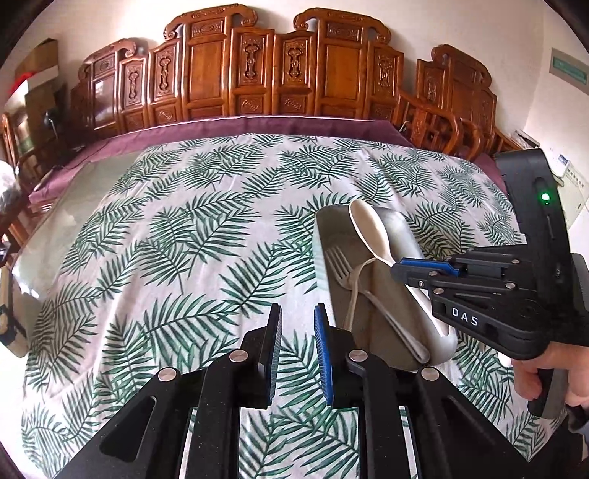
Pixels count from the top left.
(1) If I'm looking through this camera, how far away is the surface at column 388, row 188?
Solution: 0.430 meters
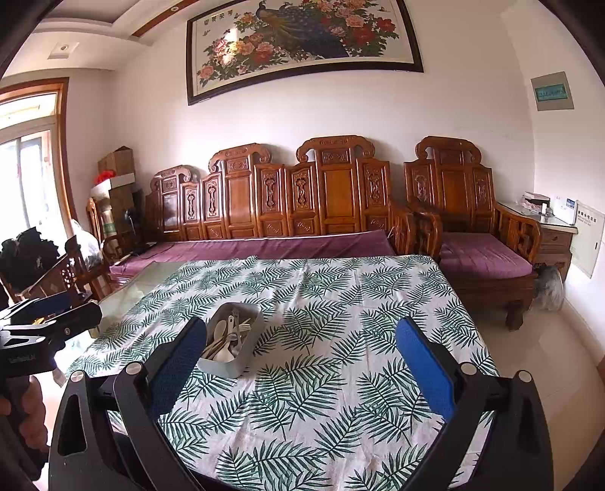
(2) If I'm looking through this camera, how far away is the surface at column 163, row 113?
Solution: 1.535 meters
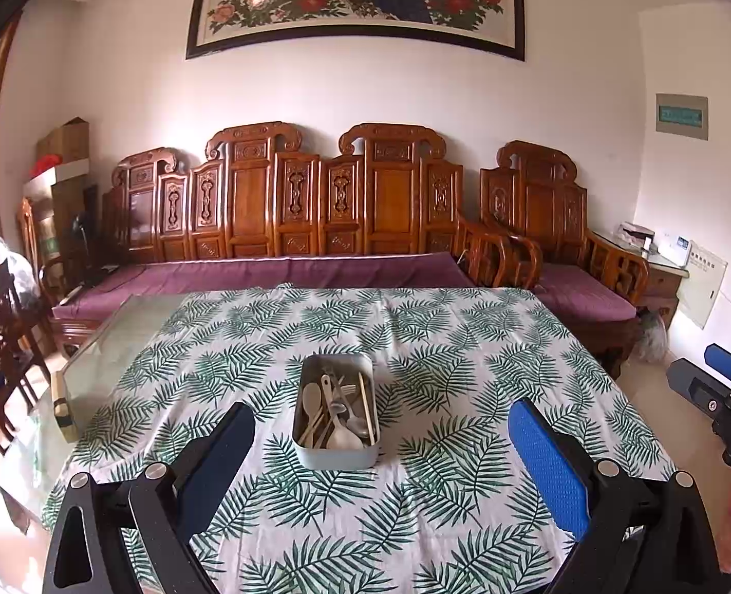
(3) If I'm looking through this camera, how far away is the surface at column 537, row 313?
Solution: 0.816 meters
